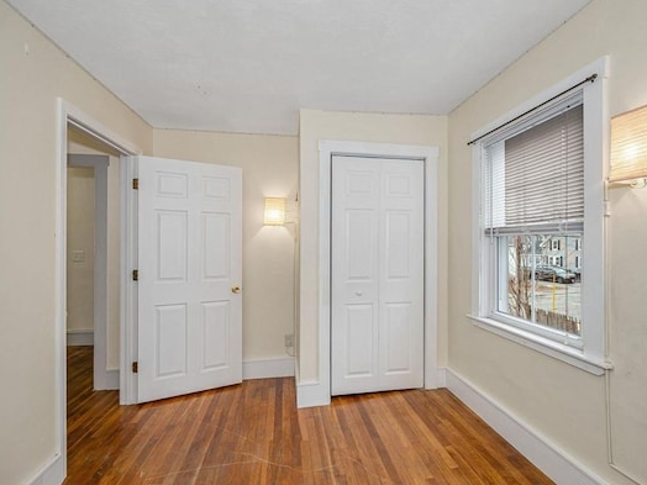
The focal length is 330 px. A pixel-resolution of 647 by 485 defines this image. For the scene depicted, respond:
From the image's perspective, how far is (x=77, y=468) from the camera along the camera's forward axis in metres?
2.03

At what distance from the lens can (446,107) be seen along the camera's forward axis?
2782mm

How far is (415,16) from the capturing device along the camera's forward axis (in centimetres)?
166

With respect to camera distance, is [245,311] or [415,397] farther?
[245,311]

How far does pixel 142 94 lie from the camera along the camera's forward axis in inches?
103

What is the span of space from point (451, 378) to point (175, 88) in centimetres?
321

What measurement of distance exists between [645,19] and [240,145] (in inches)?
119

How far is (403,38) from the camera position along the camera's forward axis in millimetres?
1834

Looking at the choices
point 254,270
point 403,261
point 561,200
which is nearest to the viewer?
point 561,200

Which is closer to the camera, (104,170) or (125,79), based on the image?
(125,79)

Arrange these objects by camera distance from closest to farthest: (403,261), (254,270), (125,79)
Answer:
(125,79), (403,261), (254,270)

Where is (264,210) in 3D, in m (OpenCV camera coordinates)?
(-0.59, -0.32, 3.41)

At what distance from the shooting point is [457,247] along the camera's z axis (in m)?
2.78

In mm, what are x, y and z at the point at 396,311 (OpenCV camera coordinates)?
(660, 616, 2912)

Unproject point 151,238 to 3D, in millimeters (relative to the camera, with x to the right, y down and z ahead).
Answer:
(-1440, -29, 2879)

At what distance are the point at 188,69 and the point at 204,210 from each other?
3.90 ft

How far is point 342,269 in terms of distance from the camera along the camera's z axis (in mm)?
2845

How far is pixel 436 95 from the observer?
2.54 meters

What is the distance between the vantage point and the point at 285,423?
2.44 m

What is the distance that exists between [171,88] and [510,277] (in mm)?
2852

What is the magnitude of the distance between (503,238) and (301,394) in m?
1.99

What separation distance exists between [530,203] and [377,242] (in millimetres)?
1212

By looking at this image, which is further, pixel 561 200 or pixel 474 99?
pixel 474 99
